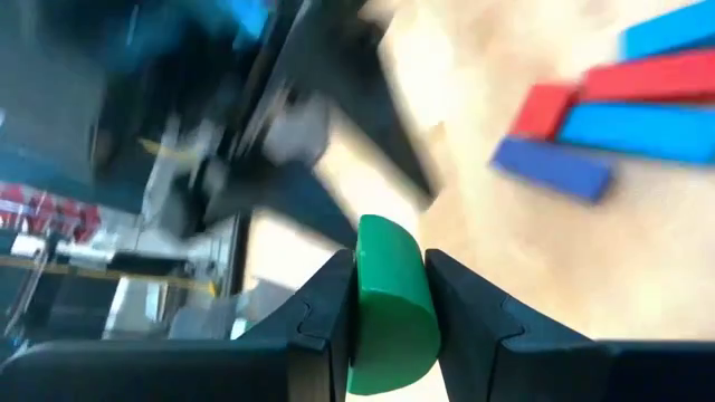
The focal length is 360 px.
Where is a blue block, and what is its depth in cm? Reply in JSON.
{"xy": [574, 174], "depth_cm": 21.8}
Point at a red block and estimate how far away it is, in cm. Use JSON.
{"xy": [552, 96], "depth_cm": 23.8}
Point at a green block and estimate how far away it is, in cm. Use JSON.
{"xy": [398, 329], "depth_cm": 8.4}
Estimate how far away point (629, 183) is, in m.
0.207
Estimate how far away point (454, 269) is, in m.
0.087
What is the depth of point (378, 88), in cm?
14.7
